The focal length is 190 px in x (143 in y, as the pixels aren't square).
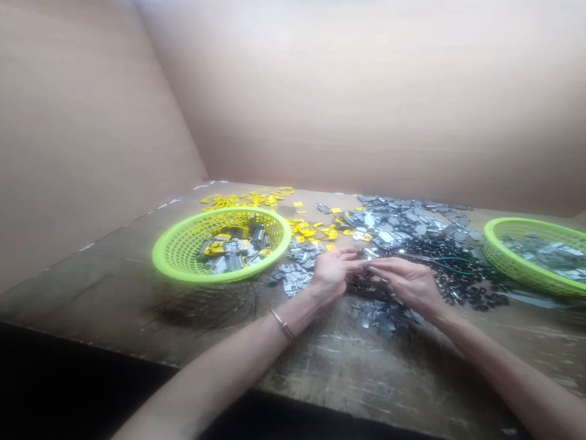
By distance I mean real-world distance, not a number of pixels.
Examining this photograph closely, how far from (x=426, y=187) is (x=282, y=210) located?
1.527ft

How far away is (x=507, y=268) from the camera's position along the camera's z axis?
31.9cm

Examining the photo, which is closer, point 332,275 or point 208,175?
point 332,275

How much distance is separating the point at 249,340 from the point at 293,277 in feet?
0.468

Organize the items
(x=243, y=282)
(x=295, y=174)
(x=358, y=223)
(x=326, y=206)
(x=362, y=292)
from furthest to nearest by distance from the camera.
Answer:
1. (x=295, y=174)
2. (x=326, y=206)
3. (x=358, y=223)
4. (x=243, y=282)
5. (x=362, y=292)

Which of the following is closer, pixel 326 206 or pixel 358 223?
pixel 358 223

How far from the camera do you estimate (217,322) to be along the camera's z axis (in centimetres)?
30.0

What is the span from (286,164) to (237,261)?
45.7 centimetres

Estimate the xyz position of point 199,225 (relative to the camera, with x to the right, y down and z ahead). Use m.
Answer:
(-0.191, 0.016, 0.423)

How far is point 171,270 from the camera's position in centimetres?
29.9

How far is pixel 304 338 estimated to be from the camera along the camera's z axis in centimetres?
27.2

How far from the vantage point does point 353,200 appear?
60.2 cm

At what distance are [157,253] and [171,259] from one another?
23mm

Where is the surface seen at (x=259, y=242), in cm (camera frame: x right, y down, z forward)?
(-7.0, 6.3, 41.9)

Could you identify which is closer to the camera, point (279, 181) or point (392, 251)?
point (392, 251)

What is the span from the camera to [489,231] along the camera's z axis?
1.112 feet

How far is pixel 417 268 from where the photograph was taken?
9.60 inches

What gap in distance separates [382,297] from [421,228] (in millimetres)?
248

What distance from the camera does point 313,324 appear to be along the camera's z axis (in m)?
0.288

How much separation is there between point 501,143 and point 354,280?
0.709 metres

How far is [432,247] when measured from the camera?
1.289 ft

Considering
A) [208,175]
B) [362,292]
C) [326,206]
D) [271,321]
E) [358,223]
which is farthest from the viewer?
[208,175]

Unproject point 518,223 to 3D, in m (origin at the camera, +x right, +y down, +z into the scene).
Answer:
(0.524, 0.012, 0.391)
